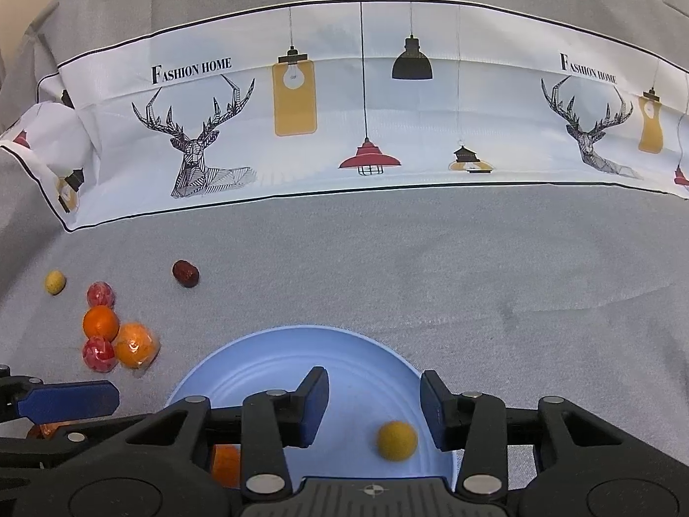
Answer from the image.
Input: Which would survive longer if the image were gradually cropped from the right: the orange tangerine seen at column 226, row 464 or the small yellow-green fruit seen at column 396, row 441?
Output: the orange tangerine
Input: With the camera turned upside down around its lens axis, which side of the small yellow-green fruit seen at column 396, row 441 would the orange tangerine seen at column 226, row 464 be on, right or left?
Output: right
